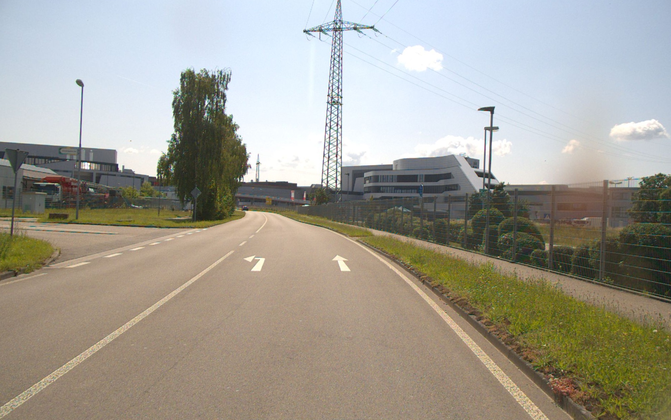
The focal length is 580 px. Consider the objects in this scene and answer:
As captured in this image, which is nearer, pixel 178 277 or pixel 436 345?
pixel 436 345

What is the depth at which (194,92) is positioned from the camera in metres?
55.3

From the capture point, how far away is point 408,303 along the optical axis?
9308 mm

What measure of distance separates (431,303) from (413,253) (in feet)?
26.0

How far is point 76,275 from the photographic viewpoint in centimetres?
1288

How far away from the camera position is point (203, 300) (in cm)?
960

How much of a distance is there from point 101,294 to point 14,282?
275cm

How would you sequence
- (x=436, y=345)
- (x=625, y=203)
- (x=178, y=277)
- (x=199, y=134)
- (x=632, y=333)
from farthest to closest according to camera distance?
1. (x=199, y=134)
2. (x=178, y=277)
3. (x=625, y=203)
4. (x=436, y=345)
5. (x=632, y=333)

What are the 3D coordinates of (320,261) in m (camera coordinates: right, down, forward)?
(-0.45, 1.43, 16.91)

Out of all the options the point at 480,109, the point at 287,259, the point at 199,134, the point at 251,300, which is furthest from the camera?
the point at 199,134

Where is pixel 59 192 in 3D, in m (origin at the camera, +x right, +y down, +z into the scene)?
(-30.26, -1.86, 63.39)

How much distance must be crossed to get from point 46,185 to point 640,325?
65.6 meters

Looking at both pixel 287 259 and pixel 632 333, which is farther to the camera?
pixel 287 259

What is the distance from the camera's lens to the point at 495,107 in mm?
20307

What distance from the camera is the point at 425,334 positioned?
7.13 m

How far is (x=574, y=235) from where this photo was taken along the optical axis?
44.7ft

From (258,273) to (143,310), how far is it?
5.04 m

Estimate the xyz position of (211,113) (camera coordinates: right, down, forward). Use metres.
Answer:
(-12.37, -9.13, 57.61)

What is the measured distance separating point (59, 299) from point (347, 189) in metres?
50.4

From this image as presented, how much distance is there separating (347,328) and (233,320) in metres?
1.59

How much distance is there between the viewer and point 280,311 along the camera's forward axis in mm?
8673

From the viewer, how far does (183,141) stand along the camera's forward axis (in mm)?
56581
